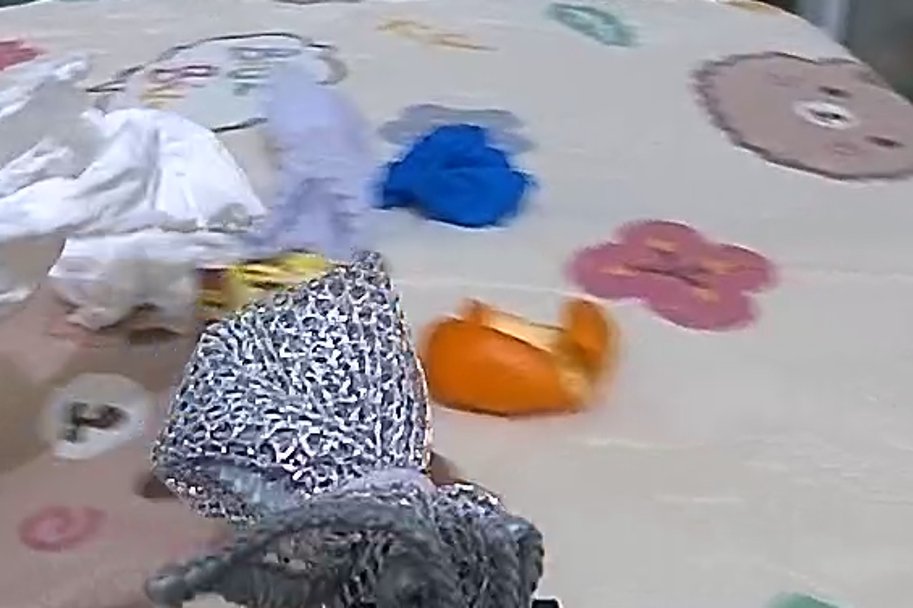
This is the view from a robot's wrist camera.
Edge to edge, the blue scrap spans 5.9 cm.
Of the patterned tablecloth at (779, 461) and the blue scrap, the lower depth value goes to the patterned tablecloth.
